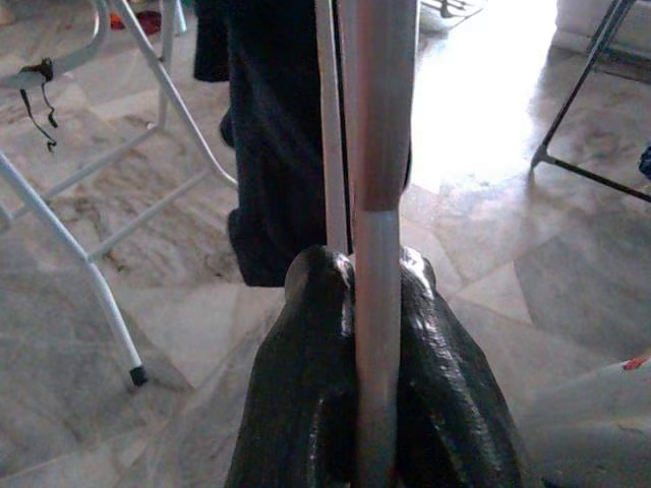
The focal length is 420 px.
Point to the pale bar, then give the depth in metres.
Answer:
(378, 305), 0.058 metres

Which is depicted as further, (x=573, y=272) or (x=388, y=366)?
(x=573, y=272)

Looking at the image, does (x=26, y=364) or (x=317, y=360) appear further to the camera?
(x=26, y=364)

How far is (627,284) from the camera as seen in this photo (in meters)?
0.949

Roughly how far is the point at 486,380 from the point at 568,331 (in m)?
0.953

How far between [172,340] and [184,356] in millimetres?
46

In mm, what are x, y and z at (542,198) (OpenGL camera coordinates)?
(581, 124, -1120)

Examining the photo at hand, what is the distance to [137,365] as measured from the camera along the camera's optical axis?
0.756m

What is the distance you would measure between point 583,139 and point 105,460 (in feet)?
4.924

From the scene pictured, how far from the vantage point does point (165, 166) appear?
111.9cm

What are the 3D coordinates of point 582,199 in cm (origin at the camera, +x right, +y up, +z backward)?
(69.4, 12.2, -112.5)

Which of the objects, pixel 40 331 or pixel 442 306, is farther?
pixel 40 331

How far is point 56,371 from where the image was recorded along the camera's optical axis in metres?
0.773

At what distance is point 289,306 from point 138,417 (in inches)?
31.39

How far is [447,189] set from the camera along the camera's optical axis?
1.120 m

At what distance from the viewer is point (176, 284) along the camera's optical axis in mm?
897

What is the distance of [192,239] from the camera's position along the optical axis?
0.973m

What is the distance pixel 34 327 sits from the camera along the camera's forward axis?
826mm
